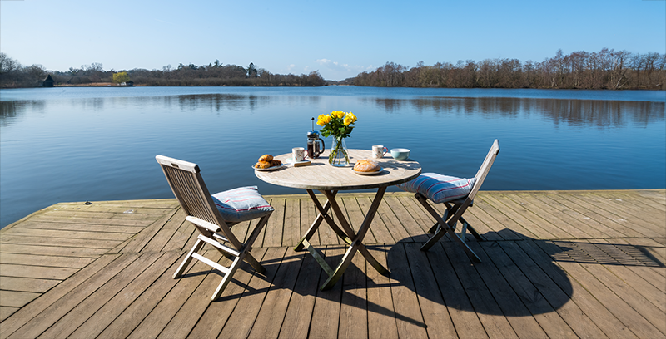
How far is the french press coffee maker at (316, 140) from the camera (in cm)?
285.7
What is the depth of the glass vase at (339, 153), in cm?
264.3
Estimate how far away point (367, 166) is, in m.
2.334
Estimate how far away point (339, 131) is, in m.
2.498
